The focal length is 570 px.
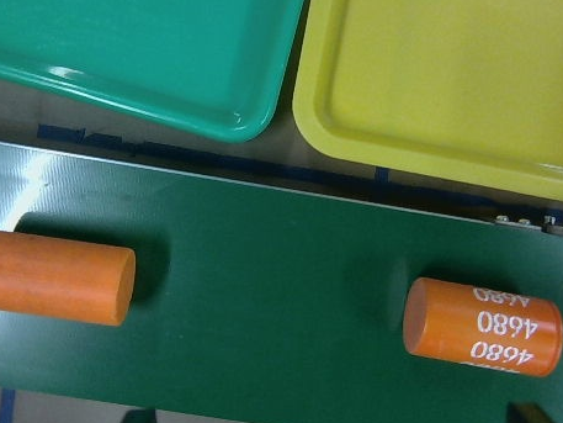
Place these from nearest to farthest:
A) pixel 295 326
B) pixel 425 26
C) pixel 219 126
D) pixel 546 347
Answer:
pixel 546 347
pixel 295 326
pixel 219 126
pixel 425 26

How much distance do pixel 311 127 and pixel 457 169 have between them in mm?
105

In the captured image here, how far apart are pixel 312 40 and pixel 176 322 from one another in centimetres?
20.2

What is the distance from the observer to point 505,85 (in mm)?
413

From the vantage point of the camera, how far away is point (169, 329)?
13.99 inches

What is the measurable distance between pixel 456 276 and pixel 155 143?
0.738ft

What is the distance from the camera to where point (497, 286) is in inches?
14.15

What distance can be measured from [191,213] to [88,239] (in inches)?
2.55

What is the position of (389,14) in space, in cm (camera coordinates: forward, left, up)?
(40.5, -7.7, 13.9)

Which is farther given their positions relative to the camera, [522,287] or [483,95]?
[483,95]

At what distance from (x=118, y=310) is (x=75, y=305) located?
0.023 meters

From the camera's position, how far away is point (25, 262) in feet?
1.050

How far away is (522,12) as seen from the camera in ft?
1.339

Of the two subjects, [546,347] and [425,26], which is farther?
[425,26]

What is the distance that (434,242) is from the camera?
1.167ft

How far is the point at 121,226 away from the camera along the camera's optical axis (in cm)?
34.9

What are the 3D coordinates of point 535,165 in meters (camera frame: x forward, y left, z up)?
(0.417, -0.185, 0.033)

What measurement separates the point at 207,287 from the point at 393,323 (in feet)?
0.389

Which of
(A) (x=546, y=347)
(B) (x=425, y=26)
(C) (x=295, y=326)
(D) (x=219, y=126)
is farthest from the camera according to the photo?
(B) (x=425, y=26)

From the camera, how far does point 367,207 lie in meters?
0.351

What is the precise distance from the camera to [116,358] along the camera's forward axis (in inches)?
14.01

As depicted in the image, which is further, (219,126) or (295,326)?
(219,126)

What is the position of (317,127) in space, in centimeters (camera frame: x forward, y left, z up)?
(38.4, -2.4, 5.6)
